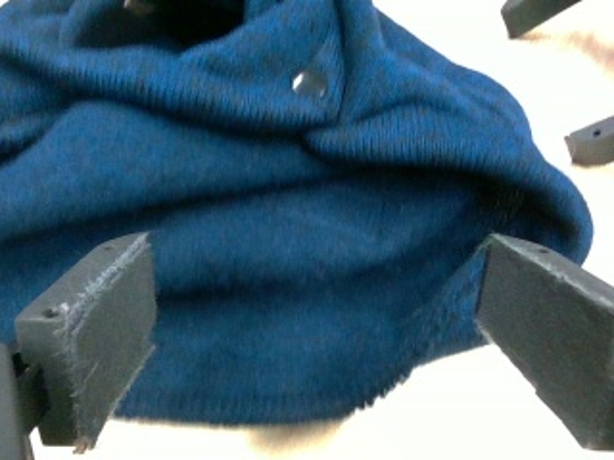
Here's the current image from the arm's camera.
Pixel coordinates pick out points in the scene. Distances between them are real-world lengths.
Could you work out the distance between the point at (229, 437) and the point at (467, 204)? Tell me briefly.
About 11 centimeters apart.
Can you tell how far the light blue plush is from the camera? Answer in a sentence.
I'd need a view that shows the light blue plush, and this one doesn't.
